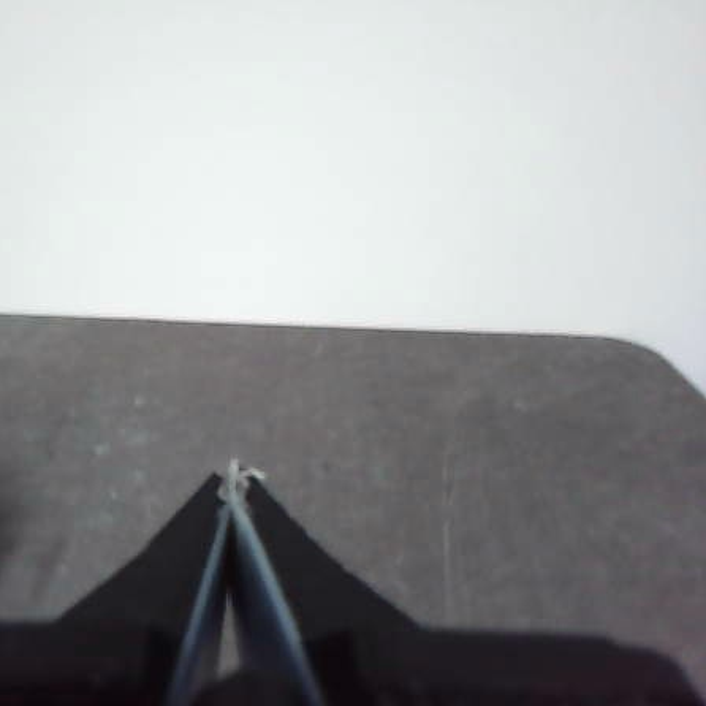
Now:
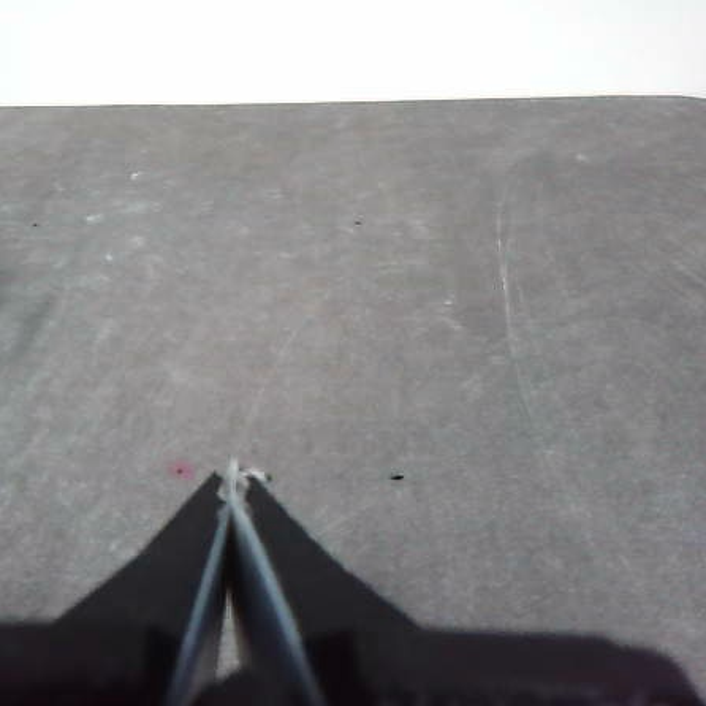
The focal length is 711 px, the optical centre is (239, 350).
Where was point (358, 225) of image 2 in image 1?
[327, 470]
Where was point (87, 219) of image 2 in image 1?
[96, 450]
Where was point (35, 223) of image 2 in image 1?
[51, 454]
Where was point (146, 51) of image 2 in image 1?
[153, 278]
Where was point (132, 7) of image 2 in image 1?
[144, 245]
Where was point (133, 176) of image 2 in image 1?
[137, 403]
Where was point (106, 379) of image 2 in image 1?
hidden
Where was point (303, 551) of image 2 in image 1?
on the gripper
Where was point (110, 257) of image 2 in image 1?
[114, 494]
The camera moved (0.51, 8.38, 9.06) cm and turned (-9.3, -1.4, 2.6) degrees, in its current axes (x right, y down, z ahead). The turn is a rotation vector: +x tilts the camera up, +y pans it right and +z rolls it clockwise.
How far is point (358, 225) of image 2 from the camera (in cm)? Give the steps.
In image 1: (327, 470)
Lens distortion: small
With the camera's turn undone = (327, 470) rotated by (9.3, 1.4, -2.6) degrees = (346, 349)
Shift in y = 349 - 225 = 124 px
Pixels from centre = 349 - 350 = -1 px
Depth = (focal length * move down - pixels from centre * move ahead) / shift = (711 * 8.38 - (-1) * 9.06) / 124 = (5958.18 - (-9.06)) / 124 = 5967.24 / 124 = 48.1 cm
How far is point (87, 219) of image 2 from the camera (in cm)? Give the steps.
In image 1: (96, 450)
Lens distortion: small
With the camera's turn undone = (96, 450) rotated by (9.3, 1.4, -2.6) degrees = (117, 340)
Shift in y = 340 - 219 = 121 px
Pixels from centre = 340 - 350 = -10 px
Depth = (focal length * move down - pixels from centre * move ahead) / shift = (711 * 8.38 - (-10) * 9.06) / 121 = (5958.18 - (-90.6)) / 121 = 6048.78 / 121 = 50.0 cm
